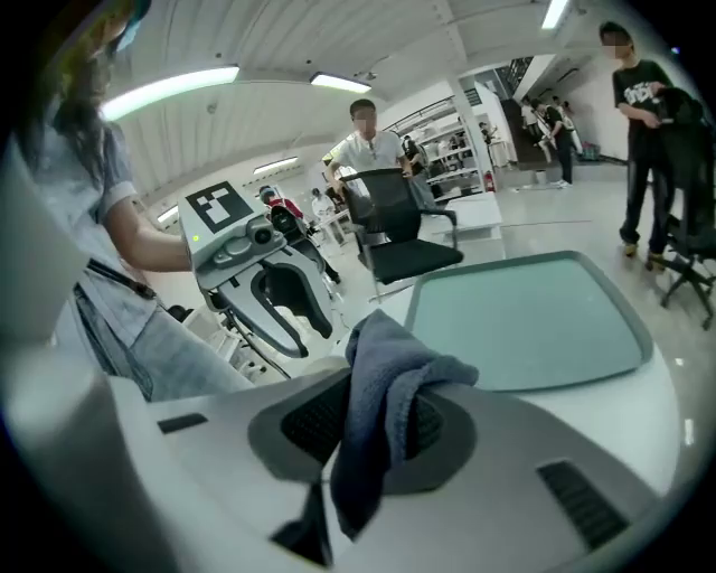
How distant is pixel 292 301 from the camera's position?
0.630 feet

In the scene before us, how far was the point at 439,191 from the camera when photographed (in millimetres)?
2961

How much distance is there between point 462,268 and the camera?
314 millimetres

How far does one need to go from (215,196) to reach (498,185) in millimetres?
3891

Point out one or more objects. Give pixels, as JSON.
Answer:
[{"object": "bunched blue-grey cloth", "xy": [385, 403]}]

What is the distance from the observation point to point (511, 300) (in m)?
0.214

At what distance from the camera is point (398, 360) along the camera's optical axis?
84 mm

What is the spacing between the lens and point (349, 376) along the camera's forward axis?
9.4 cm

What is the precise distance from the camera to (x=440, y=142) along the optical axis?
8.093 feet

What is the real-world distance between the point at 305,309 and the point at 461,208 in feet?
5.465

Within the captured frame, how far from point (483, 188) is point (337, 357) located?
3.471 meters

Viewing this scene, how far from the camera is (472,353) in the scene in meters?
0.188

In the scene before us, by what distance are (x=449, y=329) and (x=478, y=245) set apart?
1114 mm

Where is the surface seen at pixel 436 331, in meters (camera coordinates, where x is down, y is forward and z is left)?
(0.075, 0.244, -0.115)

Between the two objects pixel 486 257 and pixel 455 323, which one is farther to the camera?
pixel 486 257

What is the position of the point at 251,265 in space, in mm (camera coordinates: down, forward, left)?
(-17, 153, 111)

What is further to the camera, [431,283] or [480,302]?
[431,283]

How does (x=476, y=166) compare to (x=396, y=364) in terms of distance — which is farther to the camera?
(x=476, y=166)
